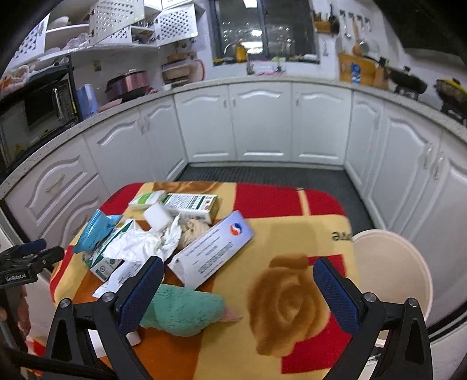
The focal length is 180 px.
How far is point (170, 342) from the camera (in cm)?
15.9
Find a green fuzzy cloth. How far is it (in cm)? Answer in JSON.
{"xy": [187, 313], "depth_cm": 14.7}
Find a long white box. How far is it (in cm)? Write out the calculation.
Pixel: (213, 248)
Endpoints: (202, 236), (223, 264)
Apparent size = sqrt((223 - 202)^2 + (264 - 236)^2) = 35 px
Real size ≈ 4.8 cm
Depth = focal length * real size / apparent size = 180 * 4.8 / 35 = 24.7 cm
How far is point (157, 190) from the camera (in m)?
0.41
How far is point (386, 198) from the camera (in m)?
0.68
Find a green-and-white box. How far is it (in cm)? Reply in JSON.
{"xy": [193, 205], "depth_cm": 30.6}
